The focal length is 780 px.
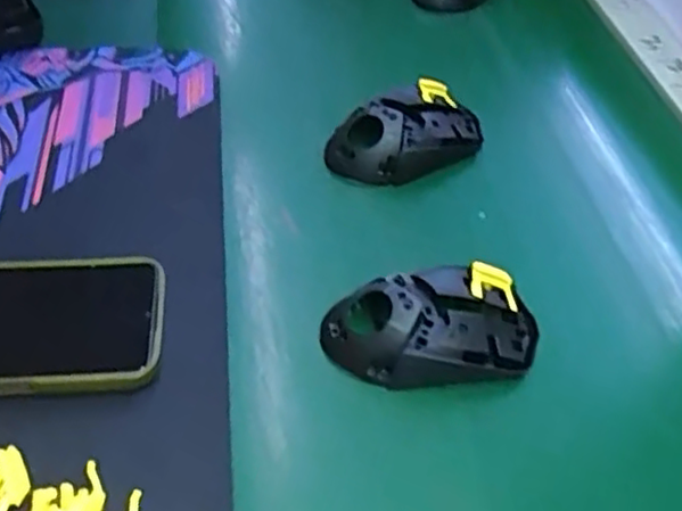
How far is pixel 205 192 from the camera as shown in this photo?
493mm

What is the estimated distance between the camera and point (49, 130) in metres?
0.518

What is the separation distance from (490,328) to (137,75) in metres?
0.319

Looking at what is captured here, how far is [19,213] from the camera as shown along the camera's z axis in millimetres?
465

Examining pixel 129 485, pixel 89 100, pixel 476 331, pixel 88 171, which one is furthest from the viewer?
pixel 89 100

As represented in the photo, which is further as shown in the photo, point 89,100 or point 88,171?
point 89,100

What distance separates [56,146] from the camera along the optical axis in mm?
508

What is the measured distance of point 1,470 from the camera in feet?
1.141

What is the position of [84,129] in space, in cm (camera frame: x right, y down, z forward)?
(-17.5, -8.6, 52.2)

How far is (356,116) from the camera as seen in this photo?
0.536 metres

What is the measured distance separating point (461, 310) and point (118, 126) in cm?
26.3

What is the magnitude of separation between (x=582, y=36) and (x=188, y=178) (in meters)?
0.380

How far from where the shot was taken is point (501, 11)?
0.702 m

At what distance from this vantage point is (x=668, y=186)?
592 mm

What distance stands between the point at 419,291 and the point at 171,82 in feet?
0.868

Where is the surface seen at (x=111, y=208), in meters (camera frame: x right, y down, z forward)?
(-0.141, -0.029, 0.472)

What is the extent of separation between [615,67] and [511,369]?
335 mm

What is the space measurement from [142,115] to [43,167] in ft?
0.264

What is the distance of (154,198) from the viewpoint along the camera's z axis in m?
0.477

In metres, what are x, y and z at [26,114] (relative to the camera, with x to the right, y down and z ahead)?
(-0.217, -0.097, 0.527)

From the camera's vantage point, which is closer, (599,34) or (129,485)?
(129,485)

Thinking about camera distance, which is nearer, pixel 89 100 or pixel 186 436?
pixel 186 436

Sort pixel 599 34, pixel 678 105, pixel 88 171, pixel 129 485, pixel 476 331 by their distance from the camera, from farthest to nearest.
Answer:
pixel 599 34, pixel 678 105, pixel 88 171, pixel 476 331, pixel 129 485
